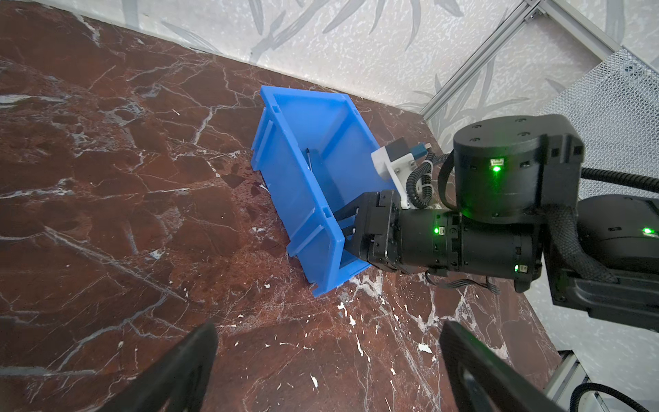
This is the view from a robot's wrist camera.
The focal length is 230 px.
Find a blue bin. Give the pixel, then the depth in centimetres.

x=306, y=131, 38.4 centimetres

